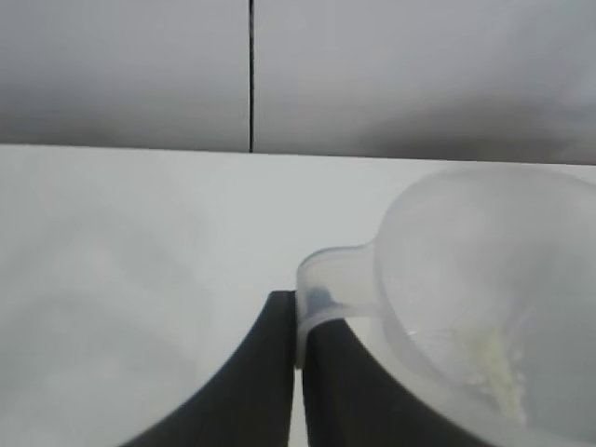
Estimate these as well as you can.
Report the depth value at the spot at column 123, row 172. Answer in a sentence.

Its depth is about 395 mm.

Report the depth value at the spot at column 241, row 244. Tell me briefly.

About 367 mm from the camera.

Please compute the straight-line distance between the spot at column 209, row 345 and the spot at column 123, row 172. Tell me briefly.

Somewhere around 166 mm.

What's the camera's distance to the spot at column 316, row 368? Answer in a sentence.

It's about 85 mm away.

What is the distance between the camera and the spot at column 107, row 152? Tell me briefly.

About 406 mm from the camera.

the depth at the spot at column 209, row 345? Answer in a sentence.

It's about 317 mm away.

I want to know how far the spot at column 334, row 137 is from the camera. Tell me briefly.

About 493 mm.

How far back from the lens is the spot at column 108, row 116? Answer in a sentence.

That's 458 mm.

